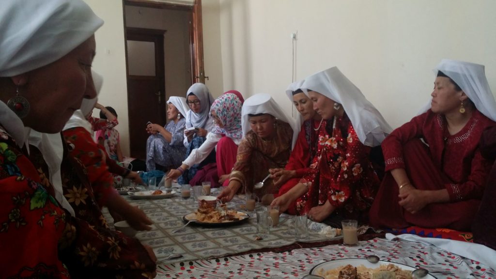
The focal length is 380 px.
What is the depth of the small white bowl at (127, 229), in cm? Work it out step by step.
Edge pixels: (114, 223), (136, 234)
Real span across the view ≈ 10.3 cm
Span in the image = √((136 - 114)² + (234 - 223)²) = 25 px
Distance = focal length · real span / span in the image = 380 · 10.3 / 25 = 156.6 cm
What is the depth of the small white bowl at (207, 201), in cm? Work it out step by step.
Edge pixels: (197, 201), (217, 201)
Real span across the view ≈ 12.8 cm
Span in the image = 217 - 197 = 20 px
Distance = focal length · real span / span in the image = 380 · 12.8 / 20 = 243.2 cm
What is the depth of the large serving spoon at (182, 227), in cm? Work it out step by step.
Edge pixels: (173, 233), (194, 219)
Real span across the view ≈ 13.8 cm
Span in the image = √((194 - 173)² + (233 - 219)²) = 25 px
Distance = focal length · real span / span in the image = 380 · 13.8 / 25 = 209.8 cm
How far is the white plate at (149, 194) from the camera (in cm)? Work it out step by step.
Edge pixels: (128, 195), (176, 194)
Real span across the view ≈ 36.8 cm
Span in the image = √((176 - 128)² + (195 - 194)²) = 48 px
Distance = focal length · real span / span in the image = 380 · 36.8 / 48 = 291.3 cm
